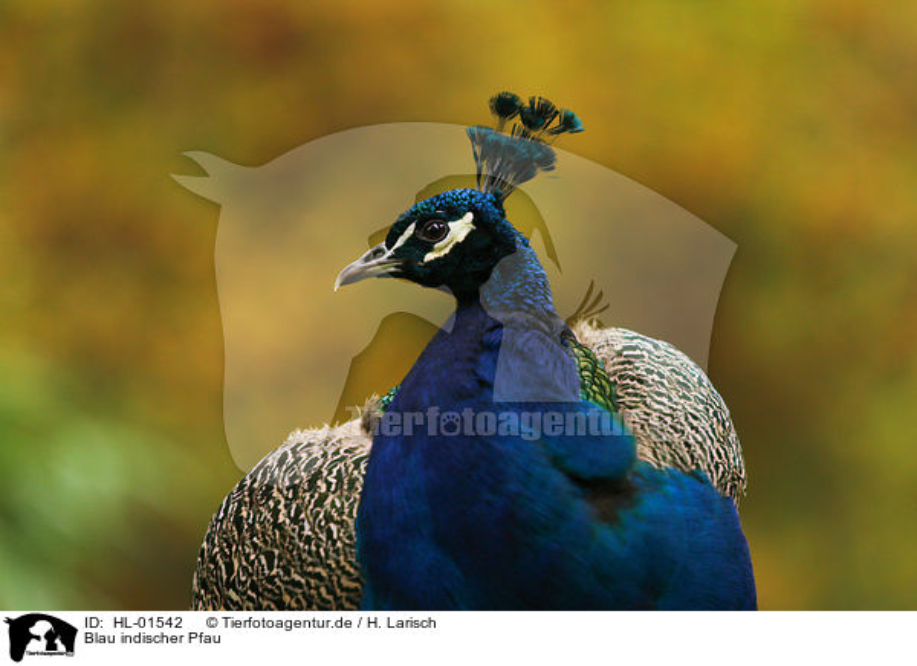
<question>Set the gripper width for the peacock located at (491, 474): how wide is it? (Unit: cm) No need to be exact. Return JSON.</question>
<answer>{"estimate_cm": 28}</answer>
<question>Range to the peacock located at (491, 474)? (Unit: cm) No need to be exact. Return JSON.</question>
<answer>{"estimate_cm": 71}</answer>
